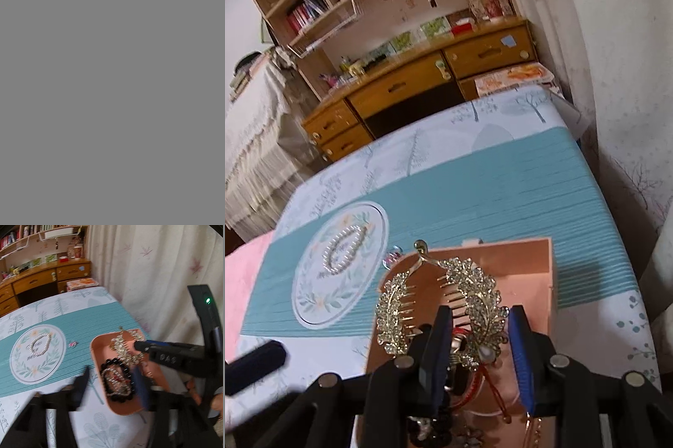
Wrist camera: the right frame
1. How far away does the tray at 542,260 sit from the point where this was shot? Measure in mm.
174 mm
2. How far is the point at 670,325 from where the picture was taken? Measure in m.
0.136 m
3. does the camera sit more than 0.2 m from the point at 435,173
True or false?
true
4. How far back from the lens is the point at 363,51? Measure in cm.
128.2 cm
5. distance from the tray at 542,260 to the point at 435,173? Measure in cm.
21.4 cm
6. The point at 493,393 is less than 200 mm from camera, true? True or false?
true
